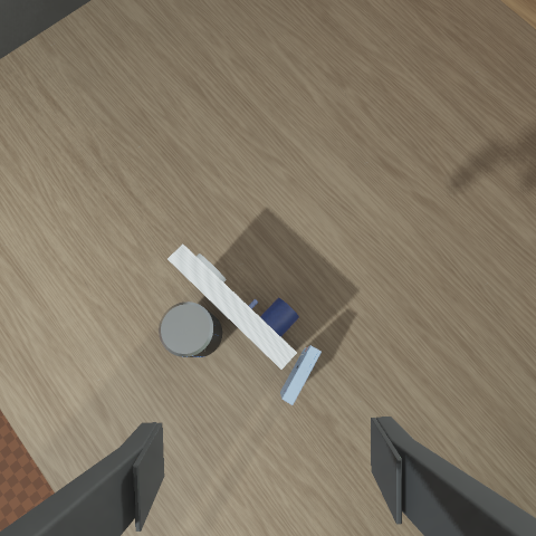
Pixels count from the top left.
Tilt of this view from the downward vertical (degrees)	13
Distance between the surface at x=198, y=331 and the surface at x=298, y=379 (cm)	14.6
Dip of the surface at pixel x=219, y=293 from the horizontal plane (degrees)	0
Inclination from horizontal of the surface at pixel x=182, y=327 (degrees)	0
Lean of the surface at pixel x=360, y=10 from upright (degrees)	90
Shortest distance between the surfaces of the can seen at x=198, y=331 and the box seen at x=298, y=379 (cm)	11.9
